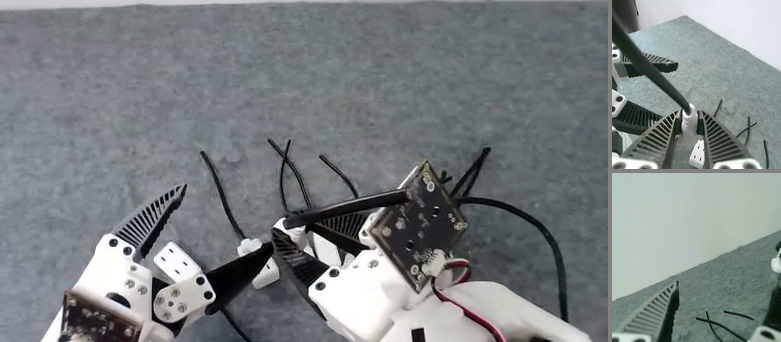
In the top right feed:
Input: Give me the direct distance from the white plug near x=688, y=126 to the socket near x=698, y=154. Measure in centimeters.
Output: It comes to 23.9 cm.
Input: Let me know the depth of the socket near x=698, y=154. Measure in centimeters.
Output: Estimated at 32.2 cm.
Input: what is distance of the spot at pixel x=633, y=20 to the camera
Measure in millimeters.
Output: Roughly 1364 mm.
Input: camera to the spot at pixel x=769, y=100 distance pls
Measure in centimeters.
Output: I'd estimate 44.2 cm.
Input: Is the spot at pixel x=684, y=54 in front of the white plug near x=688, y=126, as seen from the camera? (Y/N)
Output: N
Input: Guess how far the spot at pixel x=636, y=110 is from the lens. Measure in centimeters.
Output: 13.8 cm.
